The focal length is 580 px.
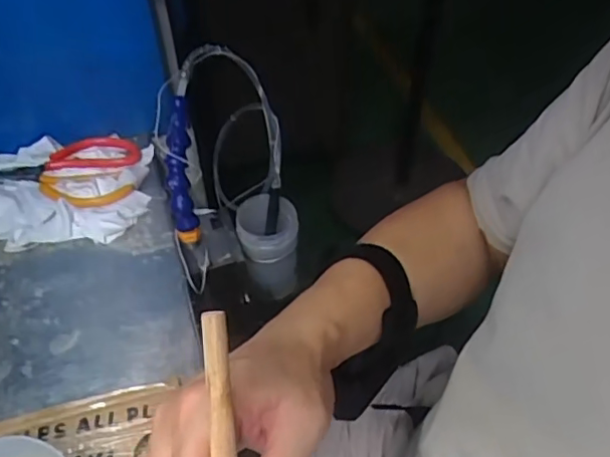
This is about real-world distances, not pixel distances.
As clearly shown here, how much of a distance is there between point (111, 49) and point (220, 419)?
0.62 meters

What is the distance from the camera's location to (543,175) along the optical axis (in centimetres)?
32.8

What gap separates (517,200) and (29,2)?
0.57m

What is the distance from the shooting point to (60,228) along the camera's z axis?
2.072 ft

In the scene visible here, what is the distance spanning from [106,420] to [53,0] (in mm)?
455

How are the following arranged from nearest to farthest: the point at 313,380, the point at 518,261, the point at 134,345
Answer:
1. the point at 313,380
2. the point at 518,261
3. the point at 134,345

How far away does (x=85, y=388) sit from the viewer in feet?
1.68

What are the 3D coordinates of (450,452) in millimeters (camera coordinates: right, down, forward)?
(85, 131, 337)

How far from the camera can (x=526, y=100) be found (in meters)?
1.54

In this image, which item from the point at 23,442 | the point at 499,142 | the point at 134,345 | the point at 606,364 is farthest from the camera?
the point at 499,142

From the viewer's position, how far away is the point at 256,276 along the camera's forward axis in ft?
2.43

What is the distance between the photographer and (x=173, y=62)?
796 millimetres

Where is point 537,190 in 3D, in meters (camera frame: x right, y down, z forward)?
(0.134, -0.022, 0.333)

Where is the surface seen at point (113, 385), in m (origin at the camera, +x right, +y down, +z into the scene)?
(-0.166, 0.136, 0.511)

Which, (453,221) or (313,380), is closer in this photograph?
(313,380)

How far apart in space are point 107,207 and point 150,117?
0.870 ft

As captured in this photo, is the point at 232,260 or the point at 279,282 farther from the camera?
the point at 279,282

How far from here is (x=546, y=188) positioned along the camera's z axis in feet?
1.06

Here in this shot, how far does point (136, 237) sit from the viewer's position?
24.68 inches

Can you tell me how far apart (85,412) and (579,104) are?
0.43 m

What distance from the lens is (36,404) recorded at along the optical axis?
1.648 ft

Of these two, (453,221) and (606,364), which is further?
(453,221)

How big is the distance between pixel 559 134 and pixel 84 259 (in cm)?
47.4
